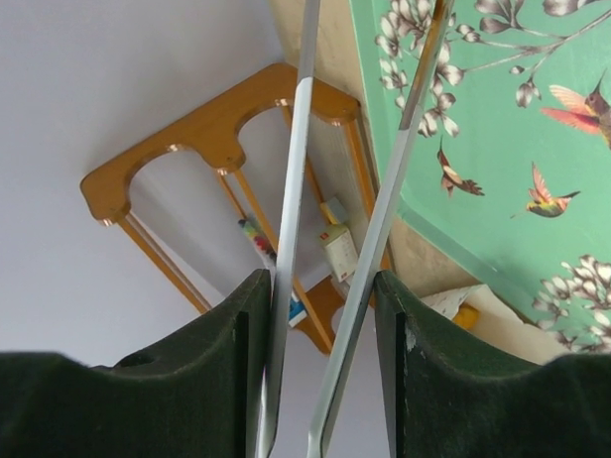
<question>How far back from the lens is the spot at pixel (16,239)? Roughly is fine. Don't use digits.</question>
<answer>fifty-three centimetres</answer>
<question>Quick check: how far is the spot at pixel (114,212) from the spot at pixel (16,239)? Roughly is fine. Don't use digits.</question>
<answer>fifteen centimetres</answer>
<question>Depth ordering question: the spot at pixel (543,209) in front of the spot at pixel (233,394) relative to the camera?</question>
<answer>no</answer>
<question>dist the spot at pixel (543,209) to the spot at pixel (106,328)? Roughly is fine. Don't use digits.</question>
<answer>sixty-three centimetres</answer>
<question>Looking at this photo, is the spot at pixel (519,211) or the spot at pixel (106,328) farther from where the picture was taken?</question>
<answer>the spot at pixel (106,328)</answer>
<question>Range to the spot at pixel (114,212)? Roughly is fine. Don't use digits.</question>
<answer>forty-eight centimetres</answer>
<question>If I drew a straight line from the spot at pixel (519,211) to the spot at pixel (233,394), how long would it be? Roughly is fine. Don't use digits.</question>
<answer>thirty-four centimetres</answer>
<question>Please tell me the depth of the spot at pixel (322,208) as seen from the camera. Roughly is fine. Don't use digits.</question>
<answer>seventy-three centimetres</answer>
